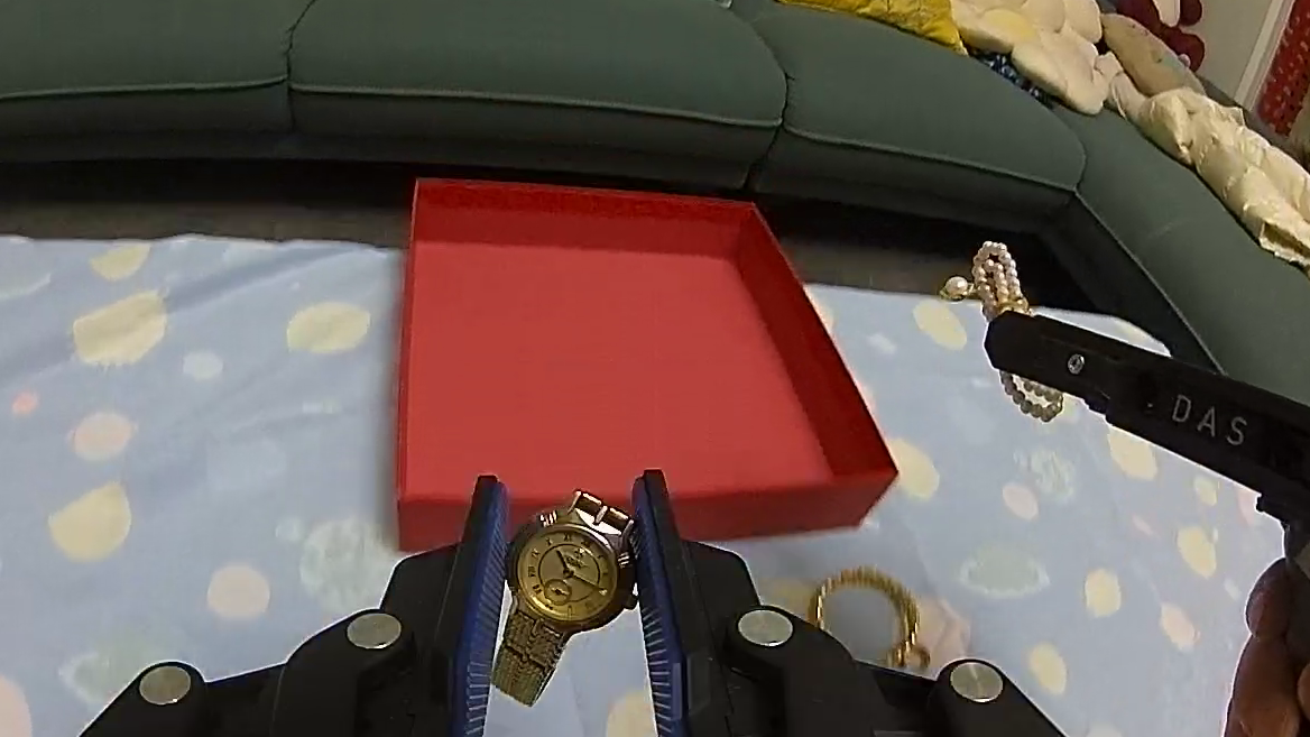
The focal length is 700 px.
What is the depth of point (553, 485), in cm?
33.9
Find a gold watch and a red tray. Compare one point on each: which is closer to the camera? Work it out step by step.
Gold watch: at (574, 556), depth ~ 10.7 cm
Red tray: at (587, 339), depth ~ 42.2 cm
Depths: 10.7 < 42.2
Closer to the camera: gold watch
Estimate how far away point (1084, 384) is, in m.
0.148
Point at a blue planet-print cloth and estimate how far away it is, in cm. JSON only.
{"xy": [132, 455], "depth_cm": 30.0}
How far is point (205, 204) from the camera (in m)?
1.092
